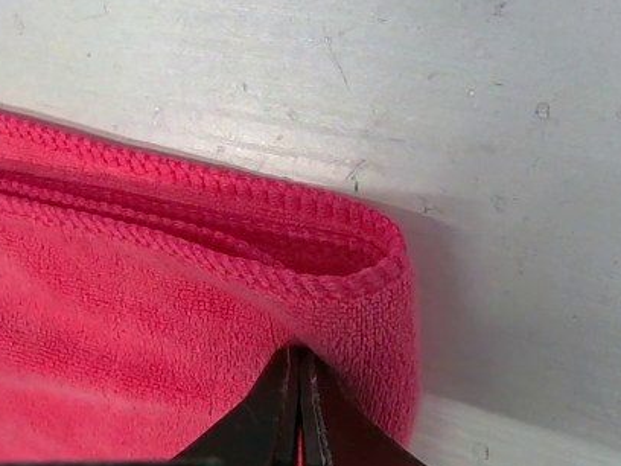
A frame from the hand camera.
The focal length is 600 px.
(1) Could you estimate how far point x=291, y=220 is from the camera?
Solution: 13.9 centimetres
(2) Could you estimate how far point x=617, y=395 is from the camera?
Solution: 12.7 centimetres
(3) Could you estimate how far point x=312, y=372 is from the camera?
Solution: 12.5 centimetres
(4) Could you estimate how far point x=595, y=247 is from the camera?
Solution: 11.8 centimetres
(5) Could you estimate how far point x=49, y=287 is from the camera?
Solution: 17.1 centimetres
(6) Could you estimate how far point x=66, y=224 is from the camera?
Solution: 15.9 centimetres
